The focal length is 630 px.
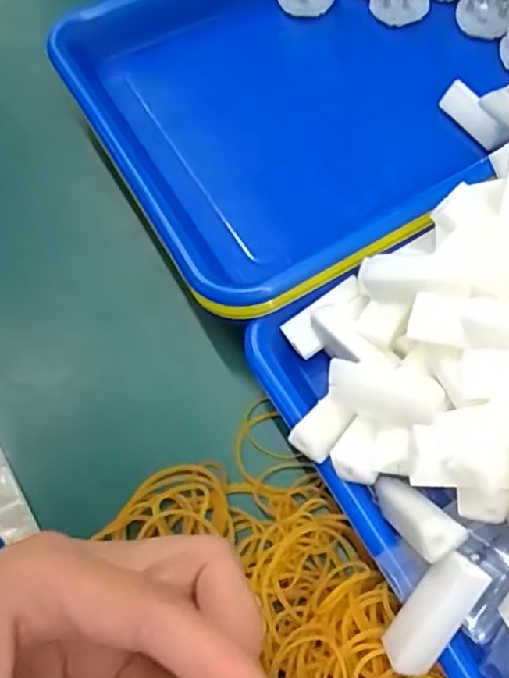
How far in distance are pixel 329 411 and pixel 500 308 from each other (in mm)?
81

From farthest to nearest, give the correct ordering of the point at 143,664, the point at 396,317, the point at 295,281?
the point at 295,281
the point at 396,317
the point at 143,664

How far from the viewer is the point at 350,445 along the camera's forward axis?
0.817 feet

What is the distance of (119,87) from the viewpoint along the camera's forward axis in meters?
0.424

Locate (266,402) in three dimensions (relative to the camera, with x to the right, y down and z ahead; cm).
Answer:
(1.0, 3.3, 31.9)

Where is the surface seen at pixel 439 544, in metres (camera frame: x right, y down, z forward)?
(0.067, 0.073, 0.211)

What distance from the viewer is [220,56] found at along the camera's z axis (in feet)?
1.402

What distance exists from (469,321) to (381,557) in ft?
0.319

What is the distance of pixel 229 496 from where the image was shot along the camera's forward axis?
297 mm

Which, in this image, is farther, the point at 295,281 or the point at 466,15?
the point at 466,15

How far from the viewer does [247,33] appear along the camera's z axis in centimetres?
43.8

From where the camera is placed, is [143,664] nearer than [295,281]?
Yes

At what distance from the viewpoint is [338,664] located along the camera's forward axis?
0.740 ft

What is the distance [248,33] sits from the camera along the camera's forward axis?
0.438m

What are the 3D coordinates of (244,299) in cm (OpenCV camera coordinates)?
(-0.1, -1.8, 29.8)

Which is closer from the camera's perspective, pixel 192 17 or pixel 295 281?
pixel 295 281

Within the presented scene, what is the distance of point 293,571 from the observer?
0.861ft

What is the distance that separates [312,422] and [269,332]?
0.064m

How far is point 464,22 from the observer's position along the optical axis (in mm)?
398

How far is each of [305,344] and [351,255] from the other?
48mm

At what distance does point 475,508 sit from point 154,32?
36.9 cm

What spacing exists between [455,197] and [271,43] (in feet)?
0.759

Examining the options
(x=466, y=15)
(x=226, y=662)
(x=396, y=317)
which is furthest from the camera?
(x=466, y=15)
